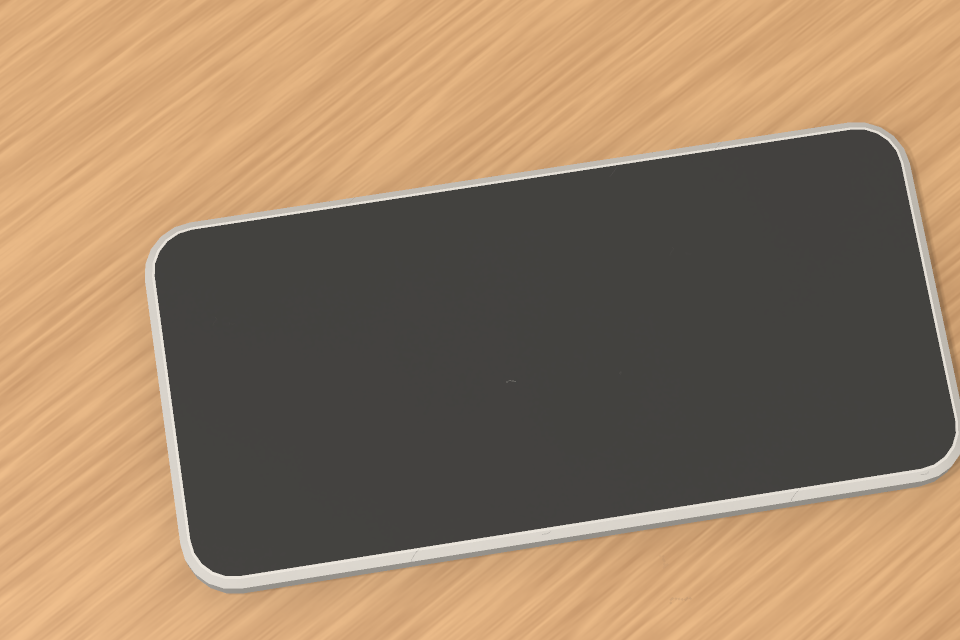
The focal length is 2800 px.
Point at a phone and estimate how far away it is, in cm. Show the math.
Location: (549, 357)
Edges: (163, 416), (937, 296)
Span in pixels = sqrt((937 - 163)^2 + (416 - 296)^2) = 783 px
True span: about 14.4 cm
Distance from the camera = focal length * true span / span in pixels = 2800 * 14.4 / 783 = 51.5 cm
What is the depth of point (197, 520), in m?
0.505
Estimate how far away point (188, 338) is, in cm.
51.4
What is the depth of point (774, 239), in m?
0.519
